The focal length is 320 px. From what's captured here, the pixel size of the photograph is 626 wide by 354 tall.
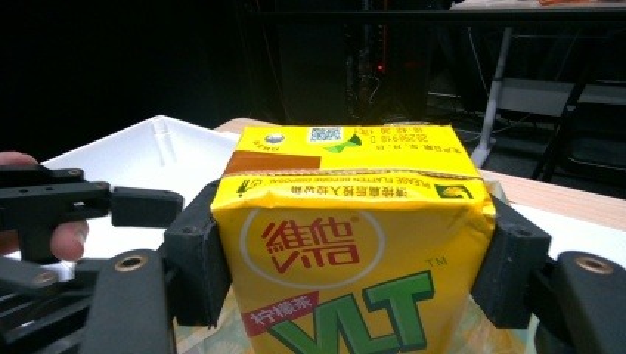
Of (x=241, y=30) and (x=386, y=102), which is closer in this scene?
(x=241, y=30)

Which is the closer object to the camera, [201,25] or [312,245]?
[312,245]

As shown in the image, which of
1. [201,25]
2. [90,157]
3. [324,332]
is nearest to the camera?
[324,332]

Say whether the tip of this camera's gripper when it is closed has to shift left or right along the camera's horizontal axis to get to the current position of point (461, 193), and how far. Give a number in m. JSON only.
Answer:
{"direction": "right", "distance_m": 0.025}

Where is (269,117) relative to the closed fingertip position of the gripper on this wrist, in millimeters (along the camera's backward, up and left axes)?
(-1558, 325, 229)

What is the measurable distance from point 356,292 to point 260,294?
26 mm

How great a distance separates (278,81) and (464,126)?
1082 mm

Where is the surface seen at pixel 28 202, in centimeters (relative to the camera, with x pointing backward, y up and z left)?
(-15.7, -1.2, 14.0)

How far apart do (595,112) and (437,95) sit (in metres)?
1.162

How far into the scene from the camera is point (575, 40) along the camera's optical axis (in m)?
1.457

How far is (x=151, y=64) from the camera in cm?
124.0

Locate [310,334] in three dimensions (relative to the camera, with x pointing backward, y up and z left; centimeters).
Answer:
(-9.4, -4.6, 0.0)

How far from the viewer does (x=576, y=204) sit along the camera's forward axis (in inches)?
14.80

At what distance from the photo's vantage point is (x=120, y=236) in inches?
15.18

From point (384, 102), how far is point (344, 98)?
1.633 feet

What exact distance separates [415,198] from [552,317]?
36 millimetres

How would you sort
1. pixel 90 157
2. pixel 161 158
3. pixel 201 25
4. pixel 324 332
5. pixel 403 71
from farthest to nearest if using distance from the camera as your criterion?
1. pixel 403 71
2. pixel 201 25
3. pixel 161 158
4. pixel 90 157
5. pixel 324 332

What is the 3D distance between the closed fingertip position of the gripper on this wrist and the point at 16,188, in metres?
0.167

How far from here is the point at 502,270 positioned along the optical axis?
0.237 ft

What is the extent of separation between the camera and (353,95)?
6.184ft

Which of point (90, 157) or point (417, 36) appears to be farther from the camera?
point (417, 36)

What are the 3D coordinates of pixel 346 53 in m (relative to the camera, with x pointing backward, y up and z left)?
(-1.596, 0.620, -0.172)

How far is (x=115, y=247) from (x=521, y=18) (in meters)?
1.152

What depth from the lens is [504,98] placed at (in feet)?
4.792

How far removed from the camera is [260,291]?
0.087 metres

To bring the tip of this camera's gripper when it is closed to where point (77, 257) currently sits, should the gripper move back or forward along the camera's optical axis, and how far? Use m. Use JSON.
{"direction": "forward", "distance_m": 0.063}

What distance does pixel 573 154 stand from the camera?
2.819ft
